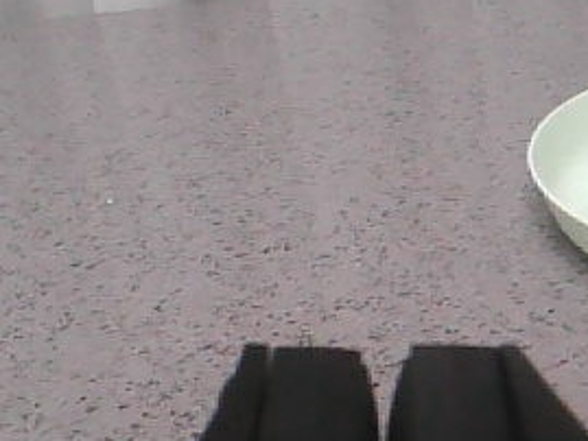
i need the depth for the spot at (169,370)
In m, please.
About 0.303m from the camera.
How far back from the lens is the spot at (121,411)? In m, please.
Roughly 0.288m.
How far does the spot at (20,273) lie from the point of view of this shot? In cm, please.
Close to 37.4cm.
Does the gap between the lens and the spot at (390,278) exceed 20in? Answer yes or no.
No
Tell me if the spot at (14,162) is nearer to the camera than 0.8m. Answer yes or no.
Yes
